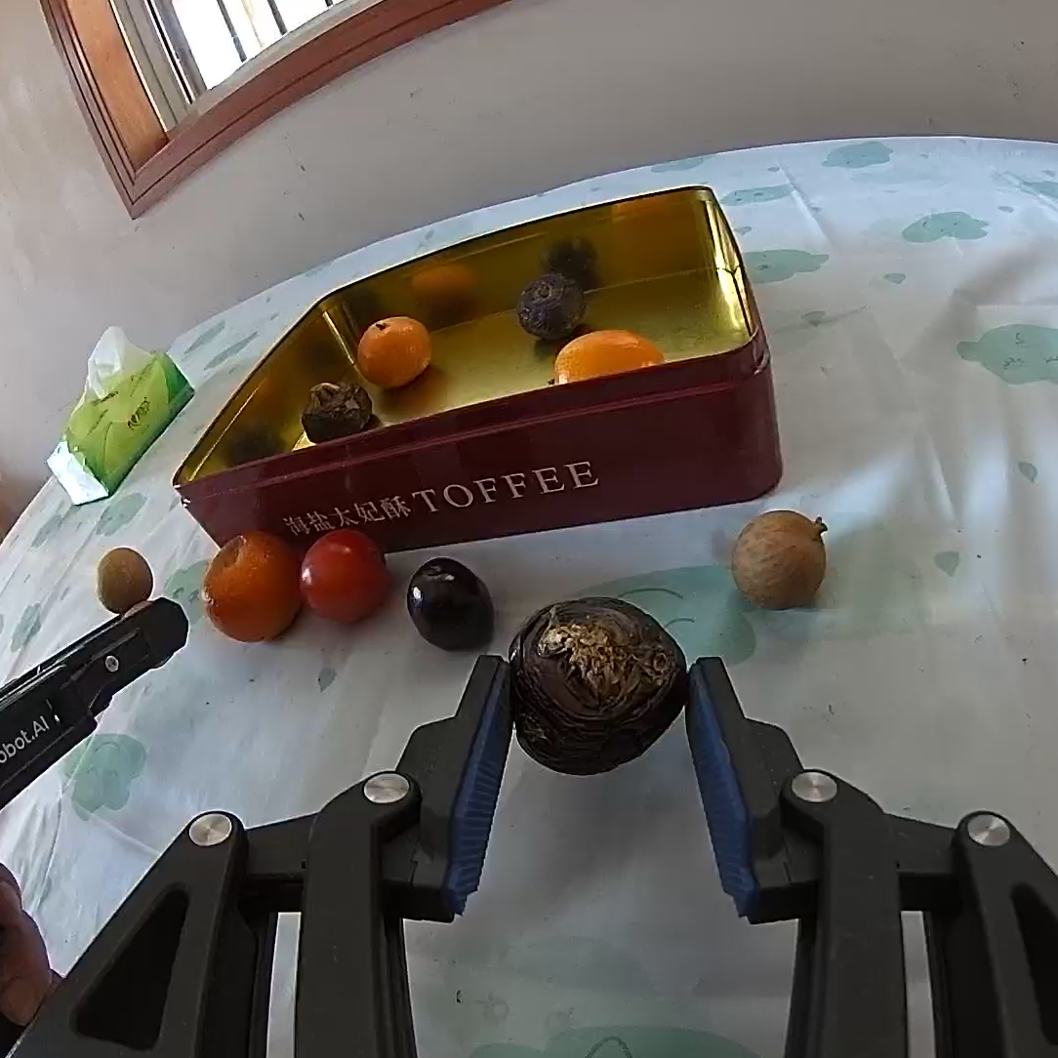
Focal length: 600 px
> If a box is put right beside the dark wrinkled fruit near 598,696 on its right-hand side in the picture, is it horizontally closer to the longan than the dark wrinkled fruit near 598,696 is?
Yes
> When the dark wrinkled fruit near 598,696 is spotted before the longan during a straight side-to-side glance across the photo, toward which side, right or left, is the glance moving?
Right
